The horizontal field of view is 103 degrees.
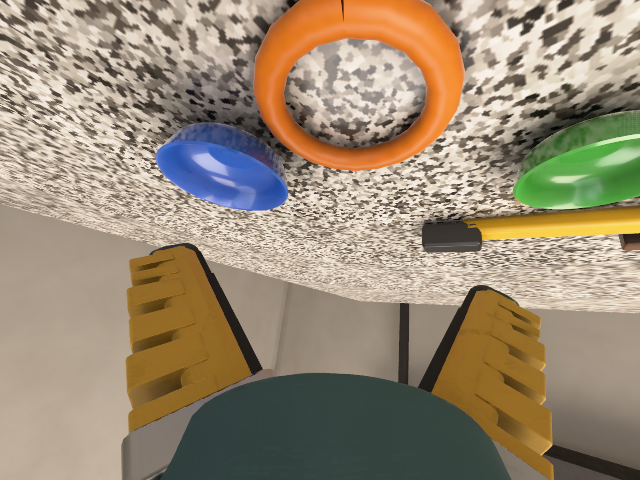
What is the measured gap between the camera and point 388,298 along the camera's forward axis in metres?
0.942

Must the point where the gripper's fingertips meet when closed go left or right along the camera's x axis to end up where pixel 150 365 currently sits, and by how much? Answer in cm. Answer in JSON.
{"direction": "left", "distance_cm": 4.3}

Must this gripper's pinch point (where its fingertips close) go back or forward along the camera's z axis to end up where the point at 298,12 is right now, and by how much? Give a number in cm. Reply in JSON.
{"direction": "back", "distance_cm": 2.0}

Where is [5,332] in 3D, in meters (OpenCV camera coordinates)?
(-1.363, 0.401, 1.115)

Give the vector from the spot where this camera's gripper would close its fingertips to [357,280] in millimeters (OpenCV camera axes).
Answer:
(92, 82, 555)

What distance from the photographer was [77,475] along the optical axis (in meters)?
1.225

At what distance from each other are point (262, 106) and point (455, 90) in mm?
93

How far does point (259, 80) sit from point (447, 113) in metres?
0.092

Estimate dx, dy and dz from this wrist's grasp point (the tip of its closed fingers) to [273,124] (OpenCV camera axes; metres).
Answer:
(-0.032, -0.090, 0.031)

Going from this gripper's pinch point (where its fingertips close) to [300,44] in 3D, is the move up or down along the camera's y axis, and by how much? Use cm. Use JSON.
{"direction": "up", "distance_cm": 10.2}

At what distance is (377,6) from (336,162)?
9.1 centimetres

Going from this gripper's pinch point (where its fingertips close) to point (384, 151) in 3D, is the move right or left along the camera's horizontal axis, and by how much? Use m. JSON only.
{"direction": "right", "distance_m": 0.036}

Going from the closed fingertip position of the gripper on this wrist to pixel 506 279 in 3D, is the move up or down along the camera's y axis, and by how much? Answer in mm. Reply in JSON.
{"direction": "down", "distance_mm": 49}

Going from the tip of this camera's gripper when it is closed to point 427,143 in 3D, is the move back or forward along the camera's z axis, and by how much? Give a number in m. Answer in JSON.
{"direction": "forward", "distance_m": 0.030}

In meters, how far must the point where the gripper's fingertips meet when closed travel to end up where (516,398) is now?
0.070

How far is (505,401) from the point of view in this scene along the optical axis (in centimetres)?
6.1

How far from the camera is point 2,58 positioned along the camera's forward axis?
0.145m

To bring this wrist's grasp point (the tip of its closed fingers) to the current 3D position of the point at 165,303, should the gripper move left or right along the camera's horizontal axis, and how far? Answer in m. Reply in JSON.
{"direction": "left", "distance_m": 0.051}

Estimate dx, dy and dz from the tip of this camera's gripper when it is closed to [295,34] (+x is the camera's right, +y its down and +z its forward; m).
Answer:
(-0.015, -0.103, -0.016)

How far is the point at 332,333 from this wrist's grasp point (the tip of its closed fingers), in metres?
1.876
